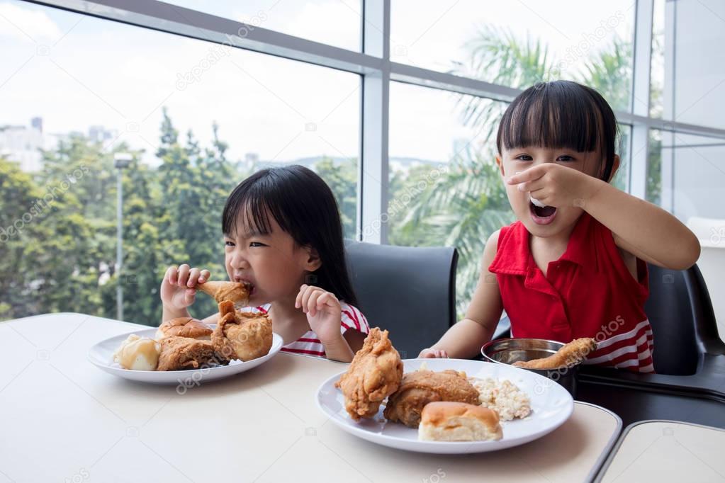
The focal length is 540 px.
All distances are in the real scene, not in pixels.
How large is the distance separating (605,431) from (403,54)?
6.63 ft

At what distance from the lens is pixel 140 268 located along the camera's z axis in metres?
2.40

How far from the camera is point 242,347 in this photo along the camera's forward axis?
2.98 feet

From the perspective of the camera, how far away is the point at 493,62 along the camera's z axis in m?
3.12

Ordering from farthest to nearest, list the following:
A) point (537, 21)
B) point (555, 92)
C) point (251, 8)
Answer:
point (537, 21) → point (251, 8) → point (555, 92)

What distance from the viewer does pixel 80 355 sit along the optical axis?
40.4 inches

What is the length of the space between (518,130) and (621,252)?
406mm

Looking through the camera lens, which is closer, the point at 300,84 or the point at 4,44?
the point at 4,44

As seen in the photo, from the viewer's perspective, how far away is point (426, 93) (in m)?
2.65

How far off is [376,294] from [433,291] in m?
0.19

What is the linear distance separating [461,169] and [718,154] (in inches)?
96.3

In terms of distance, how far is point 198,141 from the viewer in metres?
2.28

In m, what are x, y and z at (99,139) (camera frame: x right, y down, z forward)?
(-1.05, -0.40, 2.14)

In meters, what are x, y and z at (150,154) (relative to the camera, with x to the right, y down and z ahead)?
(-0.90, -0.37, 2.28)

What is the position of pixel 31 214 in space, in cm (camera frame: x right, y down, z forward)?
(-125, -10, 203)

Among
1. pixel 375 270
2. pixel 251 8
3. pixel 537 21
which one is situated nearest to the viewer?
pixel 375 270

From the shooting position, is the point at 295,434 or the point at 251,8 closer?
the point at 295,434

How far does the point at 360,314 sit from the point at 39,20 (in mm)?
1362

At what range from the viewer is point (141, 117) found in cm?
203

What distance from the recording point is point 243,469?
58cm

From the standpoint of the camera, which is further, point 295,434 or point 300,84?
point 300,84

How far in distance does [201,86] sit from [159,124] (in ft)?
0.80

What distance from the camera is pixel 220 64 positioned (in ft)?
6.69
